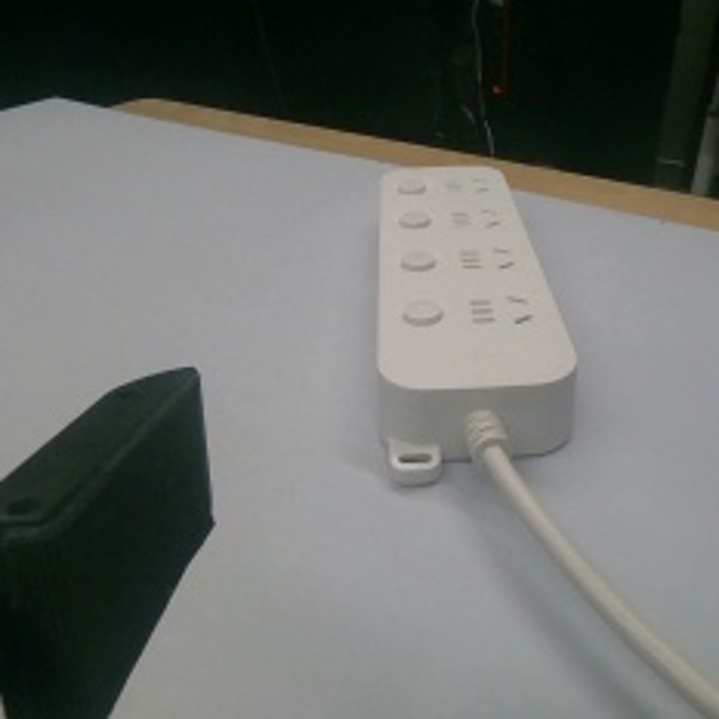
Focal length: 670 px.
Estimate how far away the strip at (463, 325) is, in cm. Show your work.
Real size ~ 6.8 cm
Endpoints: (378, 325), (566, 325)
Size in pixels = 566 - 378 = 188 px
Distance = focal length * real size / size in pixels = 670 * 6.8 / 188 = 24.2 cm
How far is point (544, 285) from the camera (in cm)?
26.6
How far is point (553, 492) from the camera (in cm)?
21.9
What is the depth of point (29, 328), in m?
0.31
